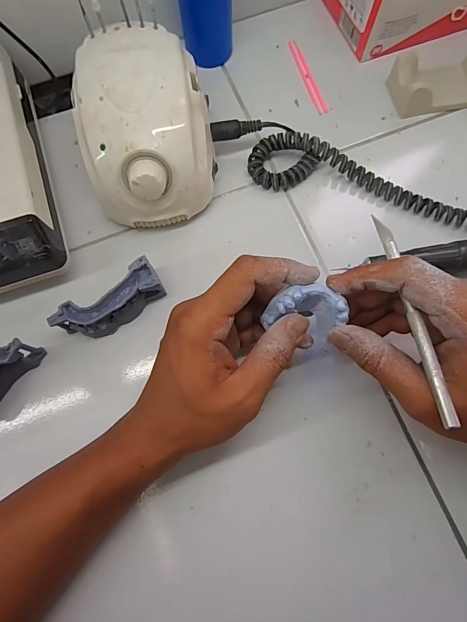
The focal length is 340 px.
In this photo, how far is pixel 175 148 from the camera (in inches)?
10.37

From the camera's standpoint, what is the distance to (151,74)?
0.839 ft

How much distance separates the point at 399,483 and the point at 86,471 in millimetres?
224

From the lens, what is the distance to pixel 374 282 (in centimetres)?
20.7

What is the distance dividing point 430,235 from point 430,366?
16.0 cm

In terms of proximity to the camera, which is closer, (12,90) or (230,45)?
(12,90)

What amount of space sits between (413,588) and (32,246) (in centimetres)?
36.7

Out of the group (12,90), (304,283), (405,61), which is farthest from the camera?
(405,61)

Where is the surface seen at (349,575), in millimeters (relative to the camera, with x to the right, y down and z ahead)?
(83, 188, 244)

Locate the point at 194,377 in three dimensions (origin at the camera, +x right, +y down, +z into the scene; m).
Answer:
(-0.023, 0.040, 0.206)

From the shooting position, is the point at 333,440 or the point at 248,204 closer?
the point at 333,440

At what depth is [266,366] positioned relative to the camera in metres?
0.213

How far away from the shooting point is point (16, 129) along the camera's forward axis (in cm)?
26.9

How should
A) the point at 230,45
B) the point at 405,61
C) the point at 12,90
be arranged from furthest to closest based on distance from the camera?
1. the point at 230,45
2. the point at 405,61
3. the point at 12,90

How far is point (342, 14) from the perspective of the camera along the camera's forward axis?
349mm

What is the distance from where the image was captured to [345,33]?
0.354m

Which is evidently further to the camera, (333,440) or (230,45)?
(230,45)

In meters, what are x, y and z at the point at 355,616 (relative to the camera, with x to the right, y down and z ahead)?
(0.085, 0.212, 0.238)

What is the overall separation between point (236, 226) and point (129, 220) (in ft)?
0.310

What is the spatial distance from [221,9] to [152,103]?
147 millimetres

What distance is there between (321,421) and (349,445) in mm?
27

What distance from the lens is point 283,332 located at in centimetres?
22.2

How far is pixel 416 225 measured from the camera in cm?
30.9
